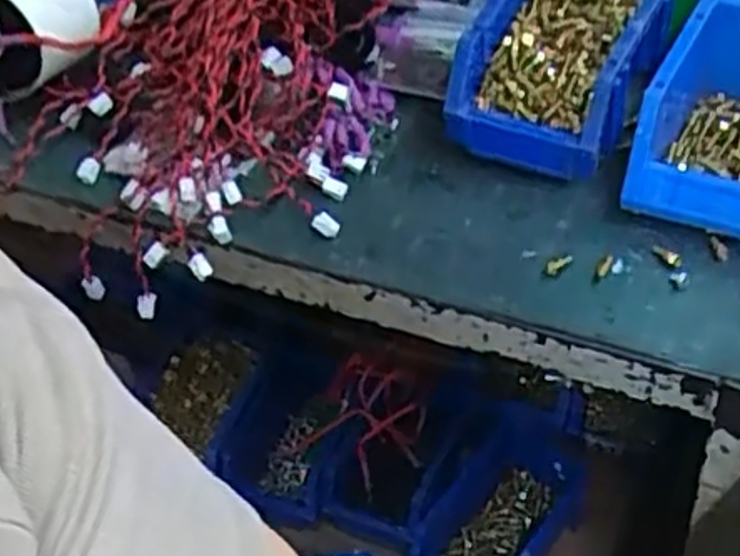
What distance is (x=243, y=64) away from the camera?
2.129 ft

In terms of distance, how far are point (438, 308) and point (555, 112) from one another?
0.472ft

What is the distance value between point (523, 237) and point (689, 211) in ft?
0.33

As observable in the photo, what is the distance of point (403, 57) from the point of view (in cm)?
70.1

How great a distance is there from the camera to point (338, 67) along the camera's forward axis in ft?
2.20

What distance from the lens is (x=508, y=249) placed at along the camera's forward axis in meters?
0.58

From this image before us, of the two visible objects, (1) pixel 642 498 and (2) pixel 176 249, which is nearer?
(2) pixel 176 249

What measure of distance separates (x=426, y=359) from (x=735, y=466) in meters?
0.43

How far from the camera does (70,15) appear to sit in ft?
2.25

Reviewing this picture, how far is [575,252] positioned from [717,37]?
0.20 metres

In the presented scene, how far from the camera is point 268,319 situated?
0.94 m

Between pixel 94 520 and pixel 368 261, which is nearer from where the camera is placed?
pixel 94 520

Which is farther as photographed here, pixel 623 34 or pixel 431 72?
pixel 431 72

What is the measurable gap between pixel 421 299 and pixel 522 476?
0.41 metres

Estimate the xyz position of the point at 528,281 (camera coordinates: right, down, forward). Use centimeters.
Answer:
(9.4, 0.2, 55.7)

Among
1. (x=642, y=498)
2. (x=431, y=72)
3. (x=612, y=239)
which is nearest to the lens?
(x=612, y=239)

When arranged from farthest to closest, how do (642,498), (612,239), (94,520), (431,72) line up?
(642,498) > (431,72) > (612,239) > (94,520)

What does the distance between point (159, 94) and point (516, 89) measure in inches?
9.68

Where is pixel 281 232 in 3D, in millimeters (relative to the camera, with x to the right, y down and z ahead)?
(-51, -26, 596)

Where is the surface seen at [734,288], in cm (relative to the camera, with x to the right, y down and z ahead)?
(20.9, 0.5, 52.8)

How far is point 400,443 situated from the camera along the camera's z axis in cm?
91.8

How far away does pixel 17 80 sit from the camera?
67.5cm

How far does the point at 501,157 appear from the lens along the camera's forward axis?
601 millimetres
